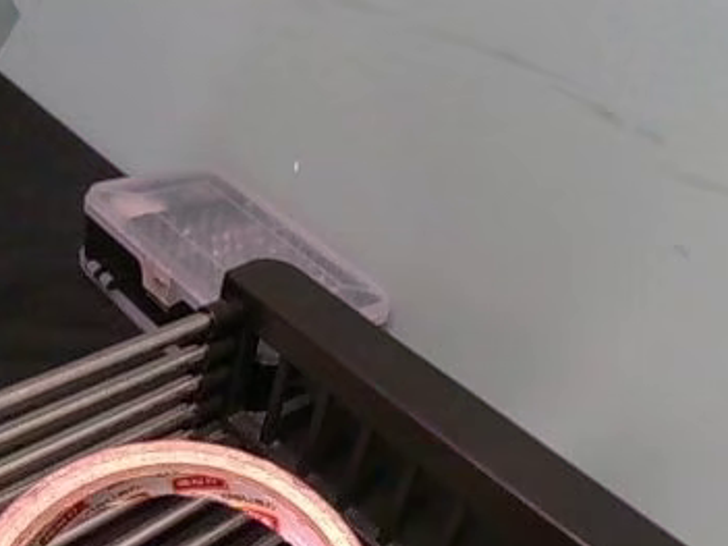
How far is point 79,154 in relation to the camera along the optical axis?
22.93 inches

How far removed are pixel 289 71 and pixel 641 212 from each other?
20.9cm

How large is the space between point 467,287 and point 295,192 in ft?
0.41

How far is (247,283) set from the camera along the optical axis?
329 mm

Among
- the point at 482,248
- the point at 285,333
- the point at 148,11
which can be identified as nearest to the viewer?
the point at 285,333

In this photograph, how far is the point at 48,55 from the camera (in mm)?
621

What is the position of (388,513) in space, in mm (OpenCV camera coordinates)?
(10, 94, 310)

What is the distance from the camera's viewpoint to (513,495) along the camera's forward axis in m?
0.27

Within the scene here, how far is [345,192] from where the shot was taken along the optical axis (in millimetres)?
440

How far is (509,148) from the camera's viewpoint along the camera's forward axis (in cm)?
36.5

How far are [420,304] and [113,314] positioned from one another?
0.16 metres

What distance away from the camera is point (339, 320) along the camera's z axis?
1.054ft

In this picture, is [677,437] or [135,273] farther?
[135,273]

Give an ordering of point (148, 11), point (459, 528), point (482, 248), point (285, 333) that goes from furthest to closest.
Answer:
point (148, 11), point (482, 248), point (285, 333), point (459, 528)

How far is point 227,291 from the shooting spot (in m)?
0.33

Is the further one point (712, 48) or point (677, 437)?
point (677, 437)

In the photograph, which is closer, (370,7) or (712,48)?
(712,48)

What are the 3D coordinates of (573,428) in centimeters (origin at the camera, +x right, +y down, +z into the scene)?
(9.7, 7.2, 37.3)

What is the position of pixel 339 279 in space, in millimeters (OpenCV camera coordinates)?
(-13, 4, 423)

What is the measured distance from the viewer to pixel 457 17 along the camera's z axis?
1.216 feet

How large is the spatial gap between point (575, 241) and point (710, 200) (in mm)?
59

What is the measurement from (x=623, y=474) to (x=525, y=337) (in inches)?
2.97

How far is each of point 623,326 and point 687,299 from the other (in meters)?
0.03
